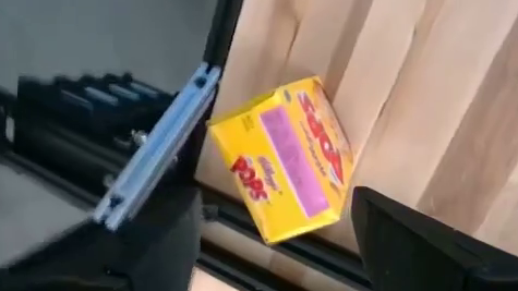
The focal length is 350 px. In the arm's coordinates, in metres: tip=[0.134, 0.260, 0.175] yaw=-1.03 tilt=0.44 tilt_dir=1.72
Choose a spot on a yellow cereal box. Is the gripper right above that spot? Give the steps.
Yellow cereal box: pixel (285, 158)
Spot straight below the gripper: (350, 123)
Gap right in the picture ~ -0.016 m
Gap up in the picture ~ -0.001 m
Picture right, in the arm's axes = (cos(yaw), sin(yaw)) = (cos(-1.03), sin(-1.03)) = (0.515, -0.857)
Picture up, in the arm's axes = (-sin(yaw), cos(yaw)) = (0.857, 0.515)
Move = gap right * picture right + gap up * picture up = -0.016 * (0.515, -0.857) + (-0.001) * (0.857, 0.515) = (-0.009, 0.013) m
Goal = tip + move = (0.134, 0.260) + (-0.009, 0.013) = (0.125, 0.273) m
Distance to move = sqrt((-0.009)**2 + 0.013**2) = 0.016 m
Lined up (within 0.02 m)? 0.016 < 0.02, so yes
